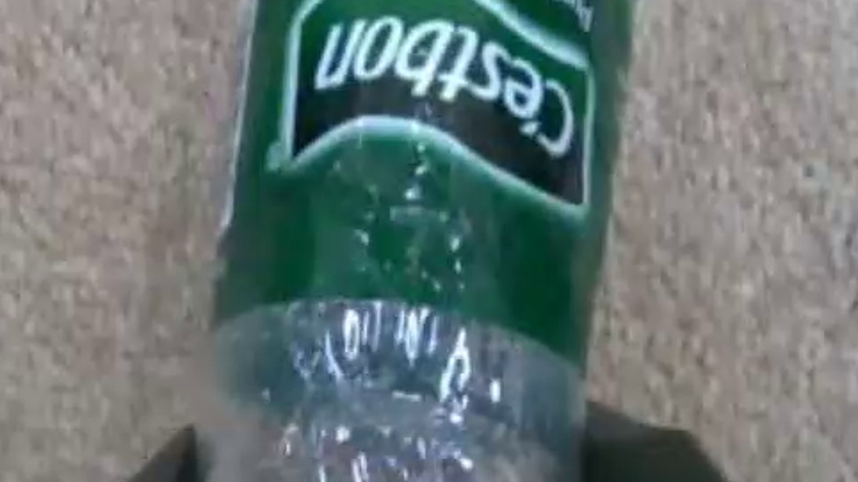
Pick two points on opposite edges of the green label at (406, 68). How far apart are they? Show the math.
True size ≈ 4.8 cm
Edges: (245, 50), (620, 93)
Size in pixels = √((620 - 245)² + (93 - 50)²) = 377 px
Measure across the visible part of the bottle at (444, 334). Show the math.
True size ≈ 4.4 cm
Edges: (215, 317), (584, 345)
Size in pixels = √((584 - 215)² + (345 - 317)²) = 370 px
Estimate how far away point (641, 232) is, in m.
0.167
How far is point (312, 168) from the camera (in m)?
0.099
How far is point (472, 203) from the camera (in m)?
0.097
